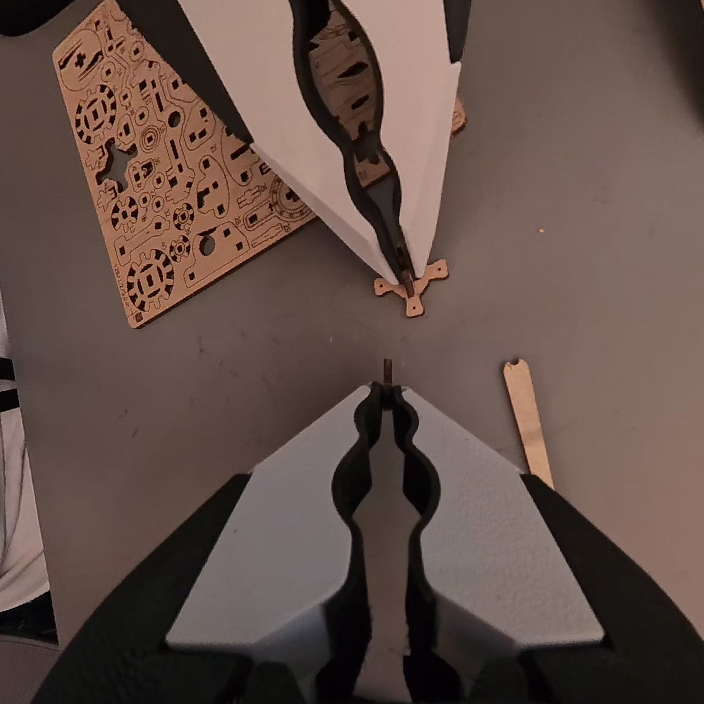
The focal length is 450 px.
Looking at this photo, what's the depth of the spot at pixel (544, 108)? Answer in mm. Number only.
170
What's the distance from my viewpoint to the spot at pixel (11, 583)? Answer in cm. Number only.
35.9
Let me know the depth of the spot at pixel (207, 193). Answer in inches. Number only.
9.1
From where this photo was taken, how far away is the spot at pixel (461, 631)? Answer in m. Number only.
0.060
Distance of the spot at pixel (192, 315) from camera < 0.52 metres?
yep
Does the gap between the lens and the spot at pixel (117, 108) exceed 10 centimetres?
yep
